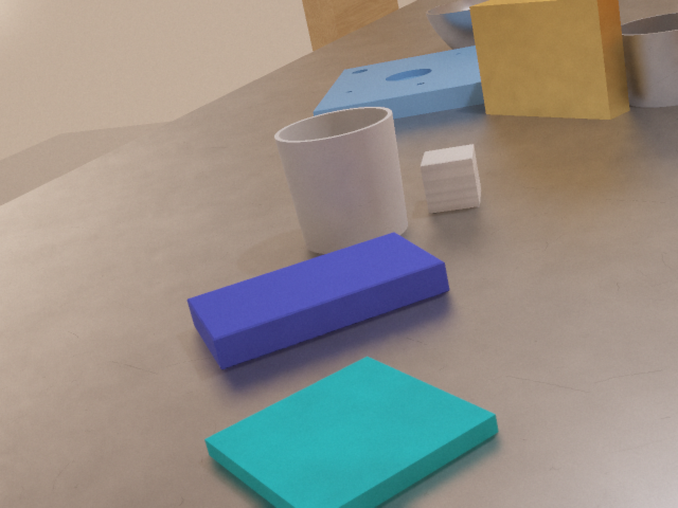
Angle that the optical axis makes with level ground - 20 deg
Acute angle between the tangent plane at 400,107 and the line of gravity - 0 deg
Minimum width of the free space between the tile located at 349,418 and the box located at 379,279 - 50 mm
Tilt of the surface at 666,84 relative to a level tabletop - 84 deg
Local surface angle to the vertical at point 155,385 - 90 deg
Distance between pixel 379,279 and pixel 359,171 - 95 mm
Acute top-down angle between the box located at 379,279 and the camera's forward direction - 74 deg
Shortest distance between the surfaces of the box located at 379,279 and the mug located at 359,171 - 29 mm
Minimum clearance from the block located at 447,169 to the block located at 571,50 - 155 mm
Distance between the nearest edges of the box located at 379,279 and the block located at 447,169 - 70 mm
